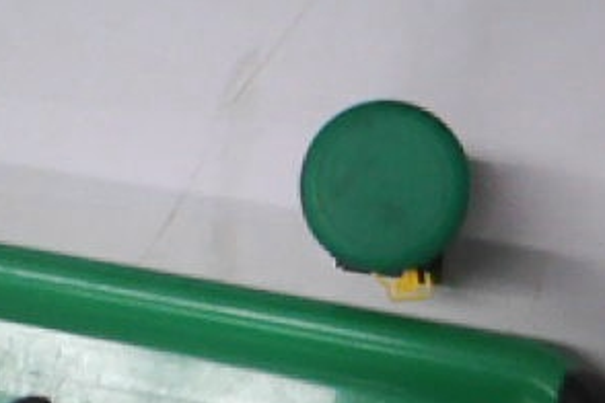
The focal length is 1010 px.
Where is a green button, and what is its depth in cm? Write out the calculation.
Position in the image: (387, 177)
Edges: (384, 101), (384, 272)
Span in the image = 272 − 101 = 171 px
True span ≈ 3.8 cm
Distance from the camera = focal length × true span / span in the image = 1010 × 3.8 / 171 = 22.4 cm
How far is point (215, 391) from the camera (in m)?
0.298
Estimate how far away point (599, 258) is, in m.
0.289
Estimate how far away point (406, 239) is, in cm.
22.2
